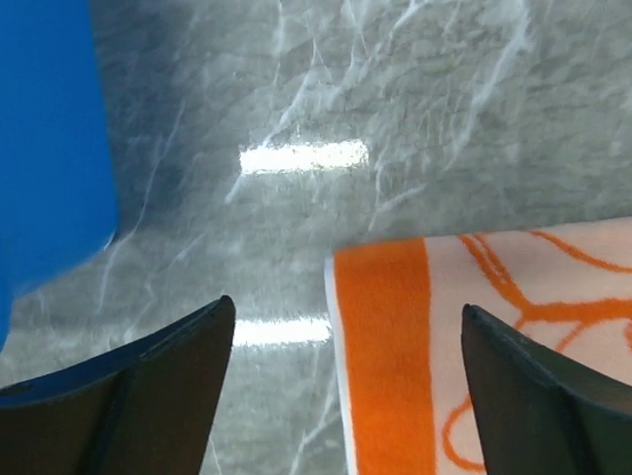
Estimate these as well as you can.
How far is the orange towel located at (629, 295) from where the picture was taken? I'd estimate 23.7 centimeters.
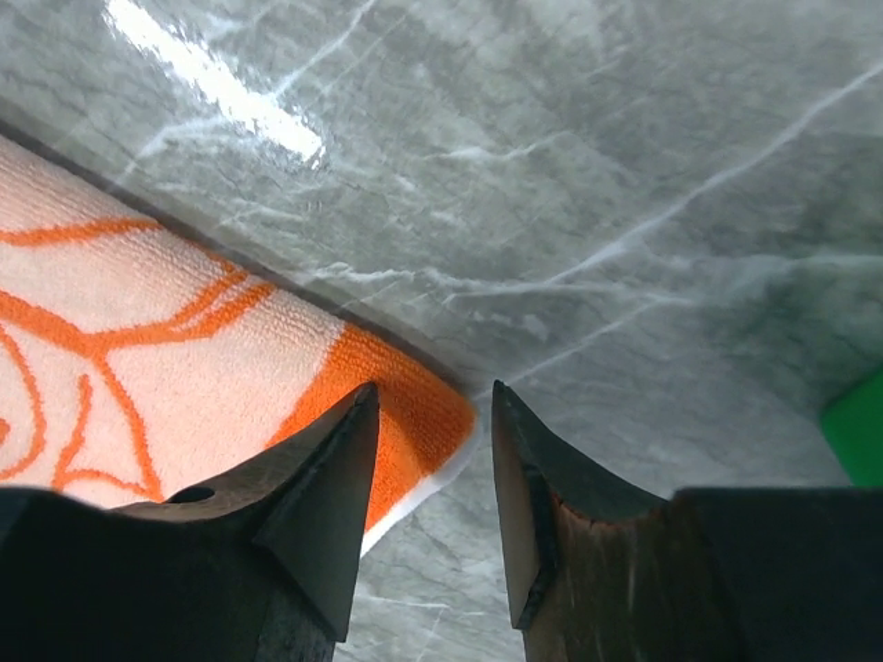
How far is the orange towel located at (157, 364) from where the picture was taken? I'd estimate 15.9 centimeters.
